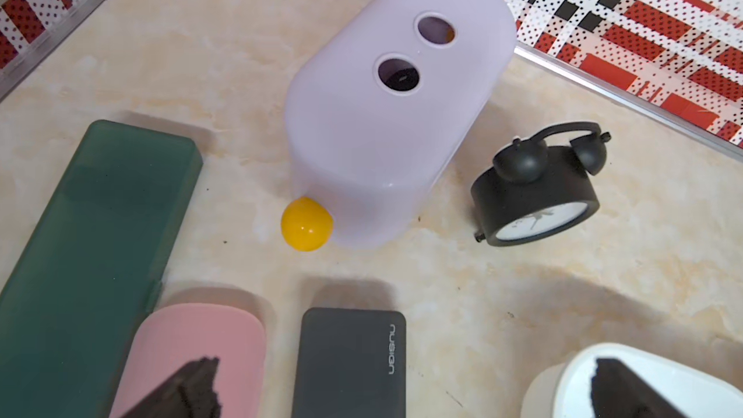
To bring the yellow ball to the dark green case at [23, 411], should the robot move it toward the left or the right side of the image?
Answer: left
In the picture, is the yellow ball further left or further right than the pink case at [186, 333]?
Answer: right
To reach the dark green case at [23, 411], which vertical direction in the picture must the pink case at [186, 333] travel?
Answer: down
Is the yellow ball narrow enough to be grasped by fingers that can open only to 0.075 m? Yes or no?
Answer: yes
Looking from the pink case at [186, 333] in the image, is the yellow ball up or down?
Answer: up
